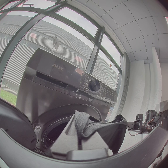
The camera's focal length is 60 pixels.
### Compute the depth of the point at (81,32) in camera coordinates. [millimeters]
Approx. 1013 mm.

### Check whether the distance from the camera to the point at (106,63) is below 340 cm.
Yep.

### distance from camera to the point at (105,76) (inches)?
Approx. 60.5 in.

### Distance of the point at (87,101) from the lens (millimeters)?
Approx. 264 mm.

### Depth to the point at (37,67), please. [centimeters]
Approx. 14.3 cm.

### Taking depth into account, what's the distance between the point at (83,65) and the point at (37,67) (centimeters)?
Approx. 107.5 cm.

